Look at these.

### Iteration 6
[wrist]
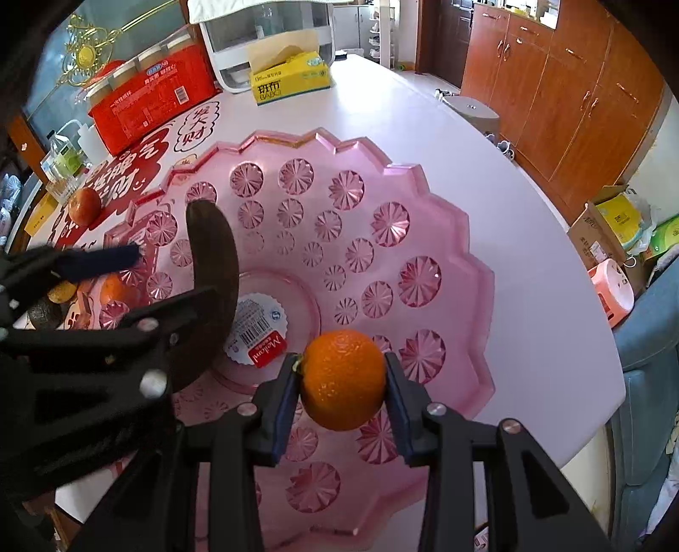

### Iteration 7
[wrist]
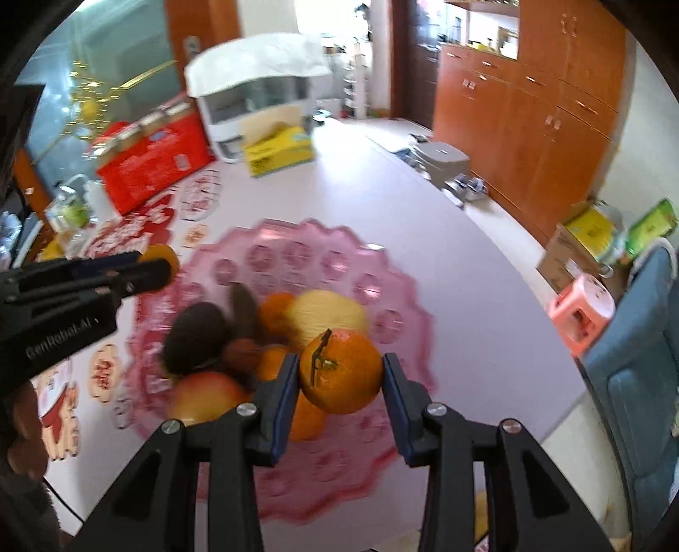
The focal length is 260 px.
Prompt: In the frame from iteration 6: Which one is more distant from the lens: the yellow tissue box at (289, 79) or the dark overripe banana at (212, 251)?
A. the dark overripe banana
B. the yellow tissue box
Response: B

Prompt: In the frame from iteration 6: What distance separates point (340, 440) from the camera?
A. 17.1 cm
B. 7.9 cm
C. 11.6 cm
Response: C

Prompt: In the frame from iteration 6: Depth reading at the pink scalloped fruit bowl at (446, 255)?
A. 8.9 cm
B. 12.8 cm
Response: B

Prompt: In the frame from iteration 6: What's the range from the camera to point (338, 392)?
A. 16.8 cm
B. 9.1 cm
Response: B

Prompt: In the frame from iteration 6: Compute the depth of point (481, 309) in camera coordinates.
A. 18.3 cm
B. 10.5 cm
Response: B

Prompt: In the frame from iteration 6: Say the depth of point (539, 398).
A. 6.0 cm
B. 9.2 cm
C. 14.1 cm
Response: C

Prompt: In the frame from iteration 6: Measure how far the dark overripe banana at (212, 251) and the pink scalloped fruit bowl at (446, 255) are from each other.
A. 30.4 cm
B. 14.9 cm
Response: B

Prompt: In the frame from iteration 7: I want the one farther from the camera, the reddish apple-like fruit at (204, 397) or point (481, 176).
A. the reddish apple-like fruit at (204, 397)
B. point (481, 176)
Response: B

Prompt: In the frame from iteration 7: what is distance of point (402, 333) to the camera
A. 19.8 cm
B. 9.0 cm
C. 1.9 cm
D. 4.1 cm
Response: A

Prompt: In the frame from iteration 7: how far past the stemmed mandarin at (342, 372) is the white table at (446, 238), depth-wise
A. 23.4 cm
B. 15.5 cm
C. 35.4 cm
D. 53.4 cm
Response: A

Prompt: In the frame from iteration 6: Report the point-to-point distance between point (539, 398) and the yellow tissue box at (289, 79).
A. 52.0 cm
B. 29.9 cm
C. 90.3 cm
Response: A

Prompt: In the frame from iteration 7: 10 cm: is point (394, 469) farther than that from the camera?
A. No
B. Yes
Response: B

